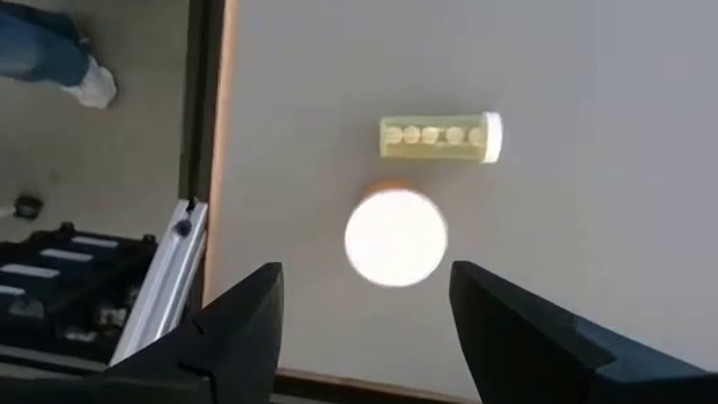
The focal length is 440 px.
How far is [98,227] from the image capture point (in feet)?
3.775

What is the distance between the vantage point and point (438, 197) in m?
0.257

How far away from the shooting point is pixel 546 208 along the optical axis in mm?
256

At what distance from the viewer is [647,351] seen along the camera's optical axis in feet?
0.218

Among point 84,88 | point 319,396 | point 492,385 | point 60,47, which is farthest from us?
point 84,88

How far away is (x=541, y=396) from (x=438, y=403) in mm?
225

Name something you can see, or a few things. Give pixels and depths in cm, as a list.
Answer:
- white-capped bottle (395,235): 19.7 cm

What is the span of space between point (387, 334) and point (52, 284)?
0.878 ft

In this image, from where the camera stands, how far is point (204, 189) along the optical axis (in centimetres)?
26.6

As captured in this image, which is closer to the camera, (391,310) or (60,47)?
(391,310)

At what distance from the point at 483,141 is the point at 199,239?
0.572ft

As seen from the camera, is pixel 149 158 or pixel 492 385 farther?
pixel 149 158

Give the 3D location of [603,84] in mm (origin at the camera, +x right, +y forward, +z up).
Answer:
(131, 243, 63)

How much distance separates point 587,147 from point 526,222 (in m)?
0.052

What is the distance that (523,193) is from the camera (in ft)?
0.838

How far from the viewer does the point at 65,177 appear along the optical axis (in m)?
1.128

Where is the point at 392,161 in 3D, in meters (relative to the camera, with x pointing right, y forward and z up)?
(0.019, 0.255, 0.023)

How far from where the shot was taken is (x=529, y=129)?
24.9cm
